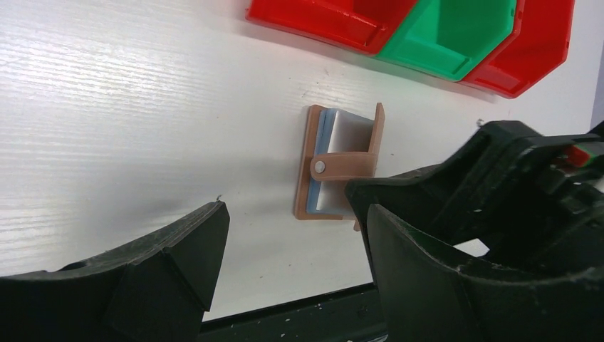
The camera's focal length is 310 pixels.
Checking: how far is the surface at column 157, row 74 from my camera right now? 0.214 meters
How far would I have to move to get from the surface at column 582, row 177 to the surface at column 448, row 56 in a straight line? 0.235 meters
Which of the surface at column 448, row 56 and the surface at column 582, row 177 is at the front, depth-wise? the surface at column 582, row 177
